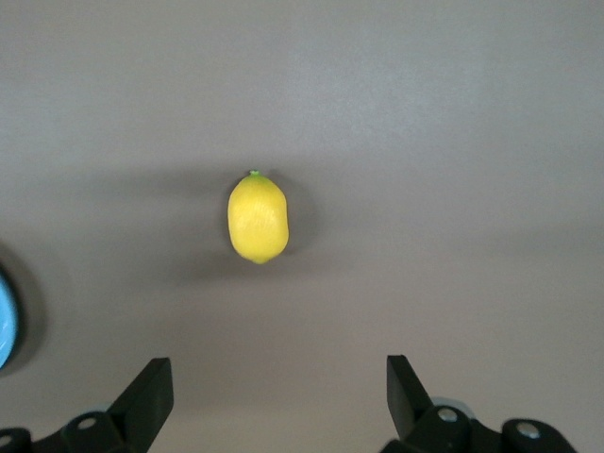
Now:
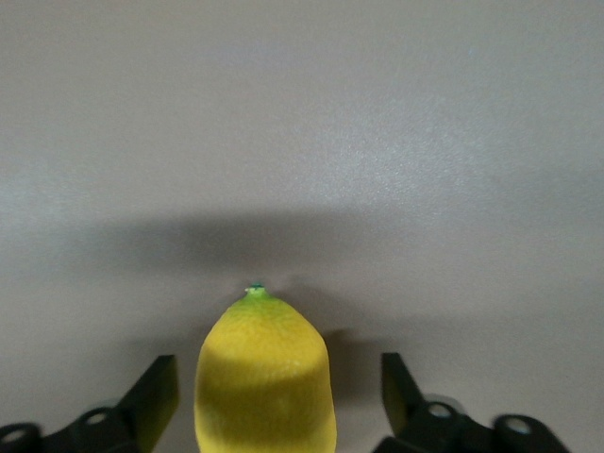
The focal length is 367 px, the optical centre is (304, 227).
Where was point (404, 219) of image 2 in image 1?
[327, 142]
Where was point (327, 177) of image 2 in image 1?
[292, 120]
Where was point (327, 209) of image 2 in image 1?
[291, 136]
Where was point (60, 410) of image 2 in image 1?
[160, 227]
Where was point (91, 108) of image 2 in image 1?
[177, 78]
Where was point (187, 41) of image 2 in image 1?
[227, 48]
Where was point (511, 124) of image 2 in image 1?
[379, 99]
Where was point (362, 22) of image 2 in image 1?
[312, 44]
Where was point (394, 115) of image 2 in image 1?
[325, 92]
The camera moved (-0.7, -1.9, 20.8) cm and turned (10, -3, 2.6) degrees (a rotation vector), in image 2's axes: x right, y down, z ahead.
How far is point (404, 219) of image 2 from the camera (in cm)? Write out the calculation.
Same point in image 1: (327, 142)
Lens distortion: small
With the camera's turn undone = (327, 142) rotated by (-10, 3, -2.6) degrees = (343, 206)
Shift in x = 343 - 404 = -61 px
Pixels from centre = 343 - 304 = 39 px
Depth = (focal length · move right - pixels from centre · move ahead) / shift = (367 · (-0.7) - 39 · 20.8) / (-61) = (-256.9 - 811.2) / (-61) = -1068.1 / (-61) = 17.5 cm
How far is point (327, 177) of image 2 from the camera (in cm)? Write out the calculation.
Same point in image 1: (292, 120)
Lens distortion: small
With the camera's turn undone = (292, 120) rotated by (-10, 3, -2.6) degrees = (308, 187)
Shift in x = 308 - 327 = -19 px
Pixels from centre = 308 - 304 = 4 px
Depth = (focal length · move right - pixels from centre · move ahead) / shift = (367 · (-0.7) - 4 · 20.8) / (-19) = (-256.9 - 83.2) / (-19) = -340.1 / (-19) = 17.9 cm
